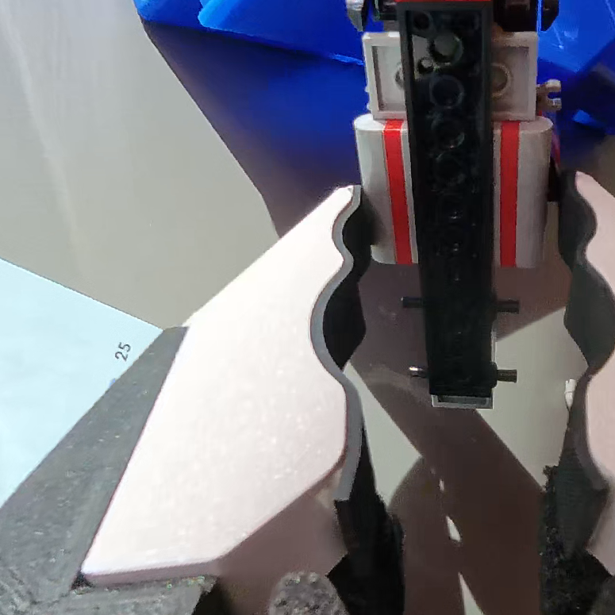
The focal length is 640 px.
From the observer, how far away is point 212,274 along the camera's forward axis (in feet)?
0.546

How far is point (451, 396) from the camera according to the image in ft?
0.520

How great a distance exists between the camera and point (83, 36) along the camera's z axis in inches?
6.52

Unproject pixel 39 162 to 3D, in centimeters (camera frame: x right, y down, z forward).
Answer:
(-5.2, -3.1, 14.8)

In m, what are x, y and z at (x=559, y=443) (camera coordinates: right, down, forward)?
(0.104, 0.056, 0.249)

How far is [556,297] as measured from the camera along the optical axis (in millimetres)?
294

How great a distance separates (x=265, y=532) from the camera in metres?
0.071

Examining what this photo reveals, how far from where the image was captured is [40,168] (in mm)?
148

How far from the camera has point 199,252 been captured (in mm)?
167

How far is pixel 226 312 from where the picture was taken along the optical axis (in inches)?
3.99

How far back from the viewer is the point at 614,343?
8.3cm
